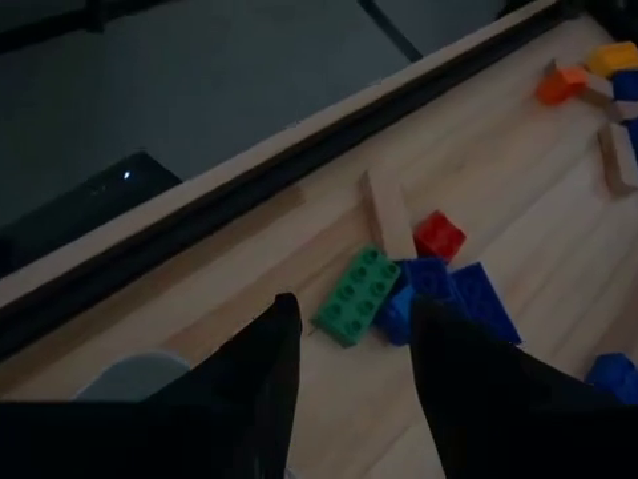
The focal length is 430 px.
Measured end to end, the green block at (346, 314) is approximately 7 cm.
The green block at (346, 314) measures 3 cm across.
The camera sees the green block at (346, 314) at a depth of 27 cm.
